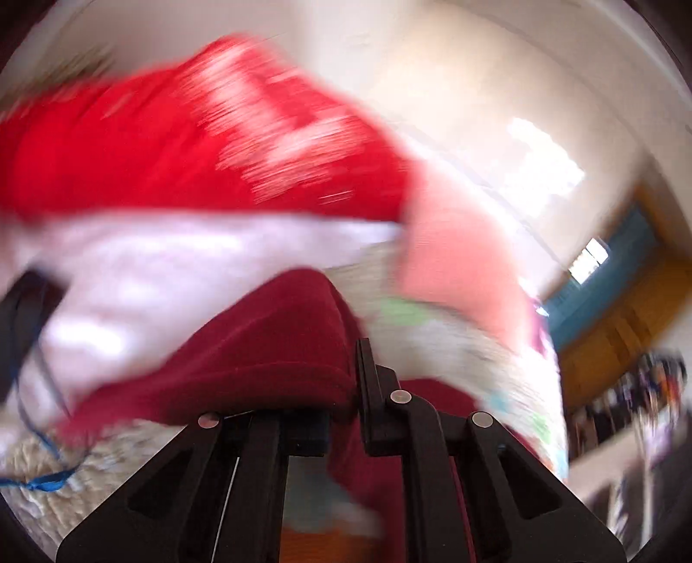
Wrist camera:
So how far away from us is the spot at (172, 304) in this picture?
A) 92.8 cm
B) 38.7 cm
C) 59.9 cm
D) 25.0 cm
Answer: D
Any idea how far the spot at (256, 189) is from the spot at (378, 231)?
A) 58.8 cm
B) 35.0 cm
Answer: B
What's nearer the camera in this picture, the spot at (424, 422) or the spot at (365, 225)?
A) the spot at (365, 225)
B) the spot at (424, 422)
Answer: B
Which has the lower depth value, the spot at (139, 260) or the spot at (256, 189)?
A) the spot at (139, 260)
B) the spot at (256, 189)
Answer: A
I need to know: is the spot at (376, 216) over 110 cm from the camera?
A) Yes
B) No
Answer: B
How far does the spot at (378, 231) lie from the point of view of this shot?
A) 34.3 cm
B) 61.4 cm
C) 110.0 cm
D) 196.9 cm
Answer: B
Can you measure the spot at (424, 422) to the spot at (376, 216)?
A) 27.9 cm
B) 55.2 cm
Answer: B
